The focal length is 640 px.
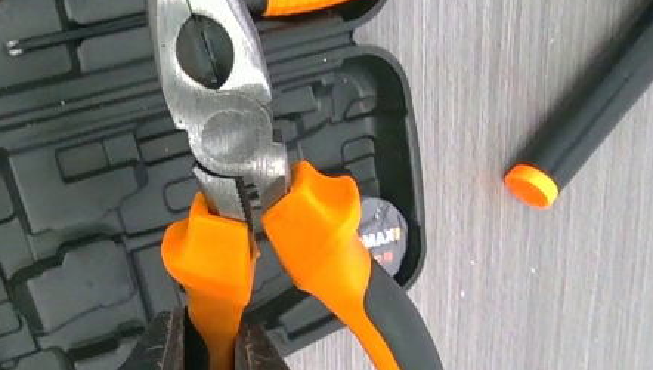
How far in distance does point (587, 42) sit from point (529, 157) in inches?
3.78

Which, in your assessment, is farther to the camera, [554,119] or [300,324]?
[554,119]

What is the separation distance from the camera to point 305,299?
349mm

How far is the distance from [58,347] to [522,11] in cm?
34.6

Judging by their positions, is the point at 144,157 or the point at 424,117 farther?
the point at 424,117

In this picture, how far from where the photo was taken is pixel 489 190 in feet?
1.462

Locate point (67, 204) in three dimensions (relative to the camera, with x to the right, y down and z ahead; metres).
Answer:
(-0.117, 0.008, 0.276)

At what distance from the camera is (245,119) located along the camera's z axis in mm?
116

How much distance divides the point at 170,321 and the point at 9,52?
0.191 metres

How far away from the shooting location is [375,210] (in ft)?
1.187

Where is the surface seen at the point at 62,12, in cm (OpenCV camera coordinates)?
(-11.5, -7.5, 27.2)

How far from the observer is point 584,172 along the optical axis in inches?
19.28

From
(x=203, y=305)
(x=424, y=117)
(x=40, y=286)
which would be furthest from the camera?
(x=424, y=117)

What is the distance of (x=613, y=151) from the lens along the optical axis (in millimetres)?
503

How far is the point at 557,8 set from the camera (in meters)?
0.456

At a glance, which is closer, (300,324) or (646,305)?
(300,324)

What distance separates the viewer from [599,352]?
52.7 cm

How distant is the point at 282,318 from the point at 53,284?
0.405 ft

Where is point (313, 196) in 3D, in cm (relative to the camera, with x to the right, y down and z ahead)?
(-0.3, 0.2, 12.0)

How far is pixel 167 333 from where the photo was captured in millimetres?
121

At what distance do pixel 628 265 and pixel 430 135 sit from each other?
22.4 cm

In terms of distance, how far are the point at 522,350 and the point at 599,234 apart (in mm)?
104

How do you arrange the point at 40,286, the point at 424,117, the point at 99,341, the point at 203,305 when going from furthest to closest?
the point at 424,117 > the point at 99,341 > the point at 40,286 > the point at 203,305
